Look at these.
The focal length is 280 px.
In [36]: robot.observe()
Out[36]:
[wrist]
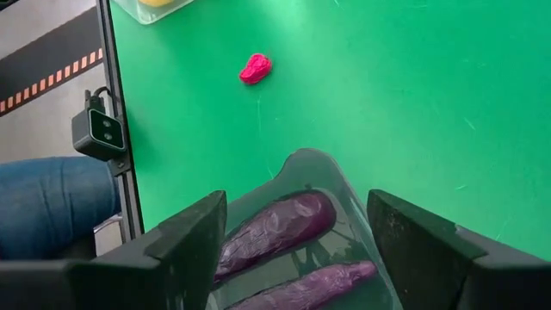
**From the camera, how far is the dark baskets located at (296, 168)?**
Estimated at 21.6 cm.

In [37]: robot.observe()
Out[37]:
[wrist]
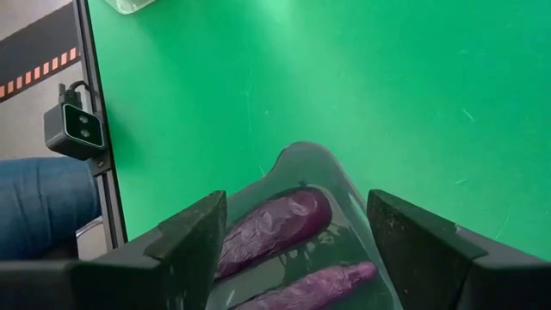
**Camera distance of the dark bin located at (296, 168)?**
The camera is 20.6 cm from the dark bin located at (296, 168).

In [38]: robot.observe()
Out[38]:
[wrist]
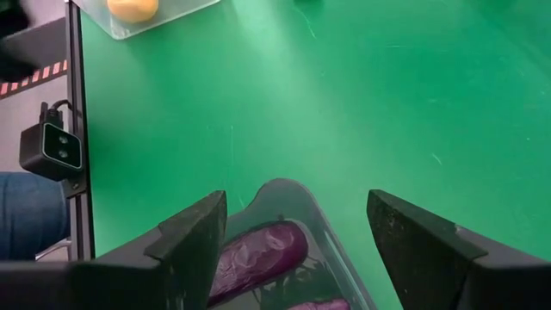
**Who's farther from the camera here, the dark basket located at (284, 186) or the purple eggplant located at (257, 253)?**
The purple eggplant.

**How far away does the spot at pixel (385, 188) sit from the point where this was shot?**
Maybe 25.7 cm.

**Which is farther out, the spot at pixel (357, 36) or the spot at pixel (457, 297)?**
The farther one is the spot at pixel (357, 36).

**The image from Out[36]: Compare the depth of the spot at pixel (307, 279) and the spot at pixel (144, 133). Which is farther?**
Looks like the spot at pixel (144, 133).

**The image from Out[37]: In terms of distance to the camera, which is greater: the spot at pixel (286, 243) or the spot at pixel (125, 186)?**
The spot at pixel (125, 186) sits farther back.

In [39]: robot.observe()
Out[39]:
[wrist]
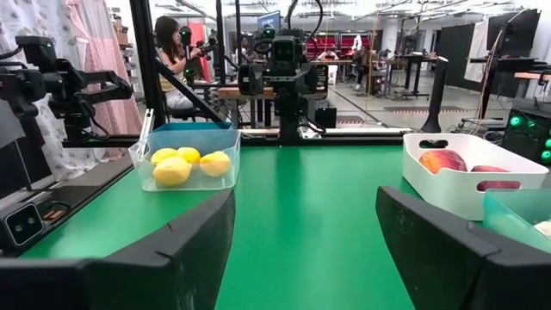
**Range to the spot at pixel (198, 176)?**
55.4 cm.

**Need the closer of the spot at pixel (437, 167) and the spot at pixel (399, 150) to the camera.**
Looks like the spot at pixel (437, 167).

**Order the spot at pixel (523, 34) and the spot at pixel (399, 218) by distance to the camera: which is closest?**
The spot at pixel (399, 218).

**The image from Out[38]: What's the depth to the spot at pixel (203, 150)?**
31.2 cm from the camera.

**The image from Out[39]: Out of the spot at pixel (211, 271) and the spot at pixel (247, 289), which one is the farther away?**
I'd go with the spot at pixel (247, 289).

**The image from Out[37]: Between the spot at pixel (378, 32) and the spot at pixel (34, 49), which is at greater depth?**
It would be the spot at pixel (34, 49).

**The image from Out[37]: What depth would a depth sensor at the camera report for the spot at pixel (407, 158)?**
Looks like 24.2 cm.

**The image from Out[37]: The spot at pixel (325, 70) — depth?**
It's 29.3 cm away.

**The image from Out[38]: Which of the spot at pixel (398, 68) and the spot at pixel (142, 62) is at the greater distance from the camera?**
I'd go with the spot at pixel (142, 62).

